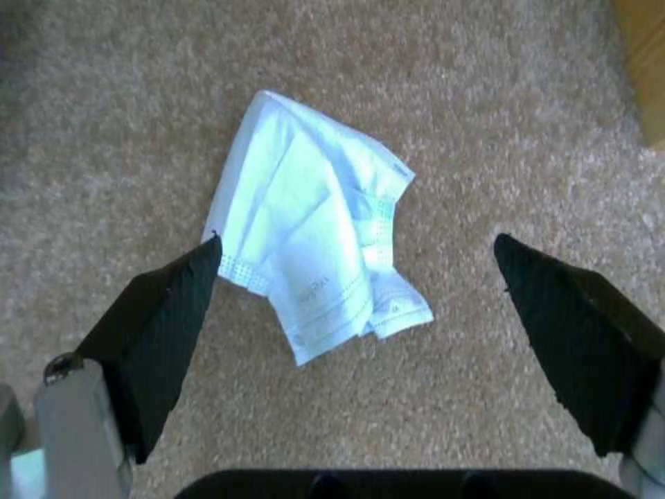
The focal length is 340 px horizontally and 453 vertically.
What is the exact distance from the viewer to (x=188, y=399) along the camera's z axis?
0.174 m

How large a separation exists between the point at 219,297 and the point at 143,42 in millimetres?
136

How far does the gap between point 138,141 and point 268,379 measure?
133mm

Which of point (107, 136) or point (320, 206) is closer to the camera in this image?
point (320, 206)

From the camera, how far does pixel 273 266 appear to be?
6.54 inches

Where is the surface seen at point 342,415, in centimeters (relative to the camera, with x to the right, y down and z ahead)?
(0.4, 6.4, 17.2)

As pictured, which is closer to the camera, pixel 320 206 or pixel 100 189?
pixel 320 206

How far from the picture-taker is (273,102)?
0.164 m

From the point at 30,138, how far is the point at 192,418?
0.537 feet

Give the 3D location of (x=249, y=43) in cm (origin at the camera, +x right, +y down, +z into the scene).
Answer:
(-5.4, -9.8, 21.3)

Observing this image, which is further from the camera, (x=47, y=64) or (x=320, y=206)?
(x=47, y=64)

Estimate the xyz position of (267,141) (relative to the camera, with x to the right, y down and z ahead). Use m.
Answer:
(-0.032, -0.038, 0.160)

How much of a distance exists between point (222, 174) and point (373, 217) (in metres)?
0.084

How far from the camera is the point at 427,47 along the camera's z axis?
210 mm

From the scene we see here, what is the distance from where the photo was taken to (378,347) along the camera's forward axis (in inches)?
7.01

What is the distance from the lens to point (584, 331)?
82 mm

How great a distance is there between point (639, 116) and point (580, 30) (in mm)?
52

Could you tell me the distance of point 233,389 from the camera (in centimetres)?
17.5

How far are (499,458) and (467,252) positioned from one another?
8.0cm

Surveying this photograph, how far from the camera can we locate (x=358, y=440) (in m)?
0.169

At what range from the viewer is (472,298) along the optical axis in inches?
7.12
